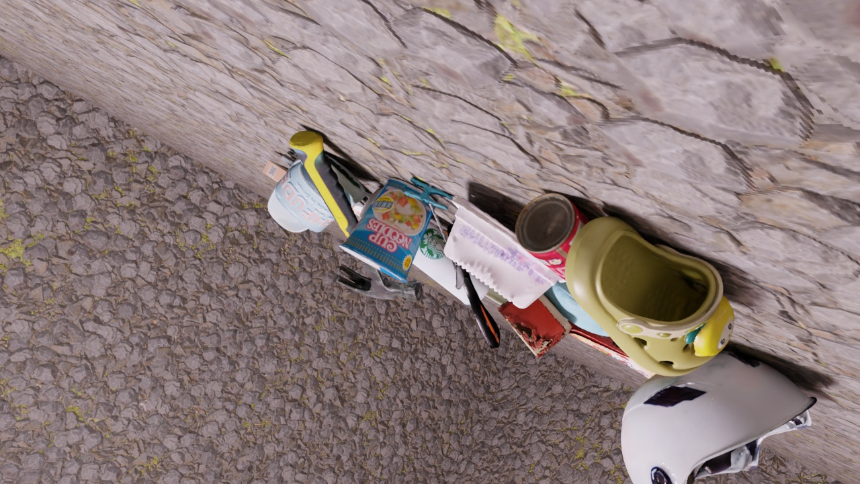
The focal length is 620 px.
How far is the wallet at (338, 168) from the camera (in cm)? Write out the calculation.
Edges: (290, 151), (366, 199)
Actual span ≈ 14.3 cm
Span in pixels = √((366 - 290)² + (199 - 151)²) = 90 px
Distance = focal length × actual span / span in pixels = 620 × 14.3 / 90 = 98.5 cm
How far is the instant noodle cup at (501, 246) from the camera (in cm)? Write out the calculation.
Edges: (450, 200), (560, 280)
Actual span ≈ 14.6 cm
Span in pixels = √((560 - 450)² + (280 - 200)²) = 136 px
Distance = focal length × actual span / span in pixels = 620 × 14.6 / 136 = 66.6 cm
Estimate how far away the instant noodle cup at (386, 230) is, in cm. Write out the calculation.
Edges: (414, 187), (370, 265)
Actual span ≈ 11.4 cm
Span in pixels = √((414 - 370)² + (265 - 187)²) = 90 px
Distance = focal length × actual span / span in pixels = 620 × 11.4 / 90 = 78.5 cm
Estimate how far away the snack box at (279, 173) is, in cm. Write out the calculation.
Edges: (265, 163), (354, 205)
Actual span ≈ 17.0 cm
Span in pixels = √((354 - 265)² + (205 - 163)²) = 98 px
Distance = focal length × actual span / span in pixels = 620 × 17.0 / 98 = 107.6 cm
